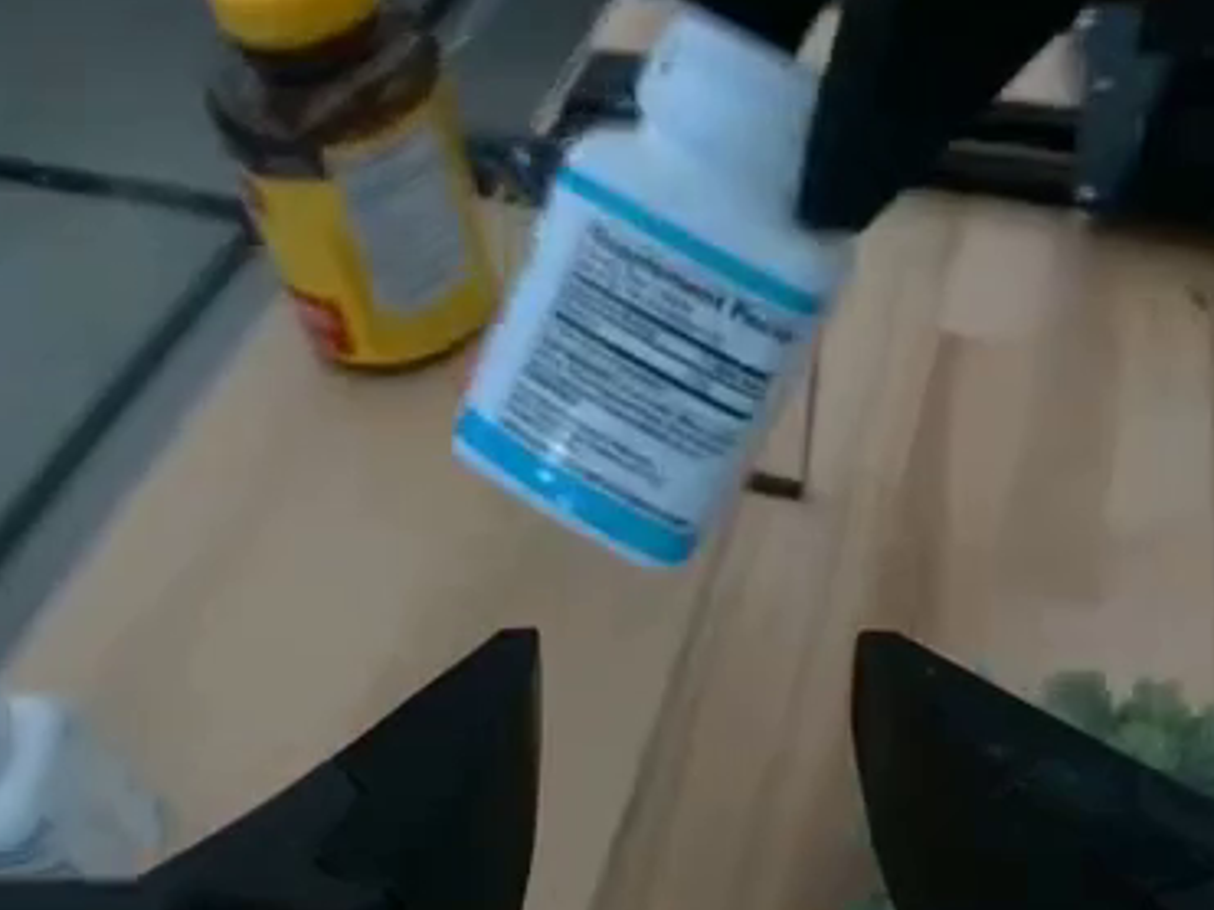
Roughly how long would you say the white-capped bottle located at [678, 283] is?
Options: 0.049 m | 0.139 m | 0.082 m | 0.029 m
0.082 m
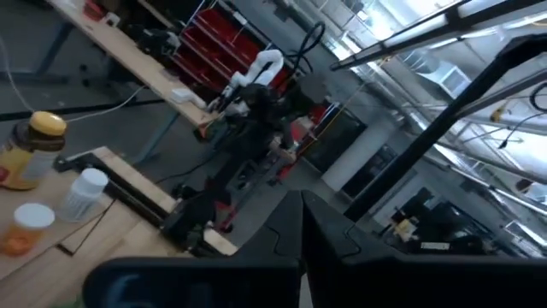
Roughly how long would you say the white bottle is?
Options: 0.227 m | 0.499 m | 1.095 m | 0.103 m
0.103 m
